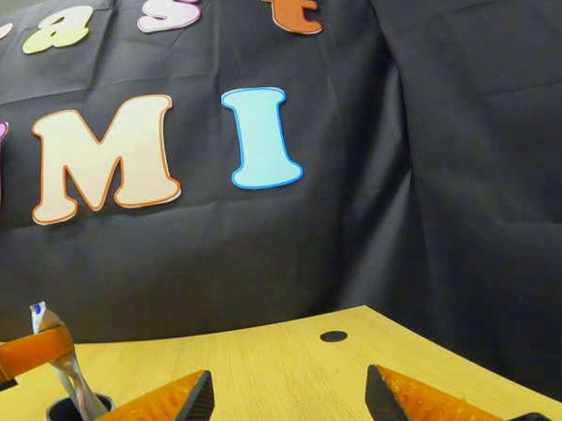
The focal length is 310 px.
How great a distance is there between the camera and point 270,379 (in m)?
0.371

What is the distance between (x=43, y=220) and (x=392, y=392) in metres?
0.731

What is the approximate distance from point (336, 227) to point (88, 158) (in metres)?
0.584

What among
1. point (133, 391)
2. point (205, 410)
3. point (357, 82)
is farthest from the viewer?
point (357, 82)

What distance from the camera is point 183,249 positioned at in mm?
610

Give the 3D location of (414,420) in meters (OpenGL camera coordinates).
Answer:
(0.049, -0.085, -0.077)

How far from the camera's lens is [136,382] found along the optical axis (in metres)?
0.370

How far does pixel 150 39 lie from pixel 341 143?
22.30 inches

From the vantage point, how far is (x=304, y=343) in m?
0.493

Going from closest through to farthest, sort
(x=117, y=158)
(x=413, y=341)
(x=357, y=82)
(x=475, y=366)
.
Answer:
1. (x=475, y=366)
2. (x=413, y=341)
3. (x=117, y=158)
4. (x=357, y=82)

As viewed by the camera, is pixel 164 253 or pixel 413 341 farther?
pixel 164 253

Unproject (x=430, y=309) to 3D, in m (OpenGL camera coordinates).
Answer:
(0.381, -0.276, -0.665)

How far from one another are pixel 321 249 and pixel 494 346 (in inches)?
18.64

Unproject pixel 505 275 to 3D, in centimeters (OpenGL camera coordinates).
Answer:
(44.1, -13.0, -46.5)

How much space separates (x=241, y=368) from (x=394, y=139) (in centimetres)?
64.5

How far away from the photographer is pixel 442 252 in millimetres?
621

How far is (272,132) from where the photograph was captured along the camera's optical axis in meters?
0.661

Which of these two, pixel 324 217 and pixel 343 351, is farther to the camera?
pixel 324 217

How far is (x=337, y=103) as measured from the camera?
673 millimetres

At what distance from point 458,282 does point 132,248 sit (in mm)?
720

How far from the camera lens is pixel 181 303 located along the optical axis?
60.9 cm

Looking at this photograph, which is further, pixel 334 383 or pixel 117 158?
pixel 117 158

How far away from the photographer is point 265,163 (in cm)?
65.4
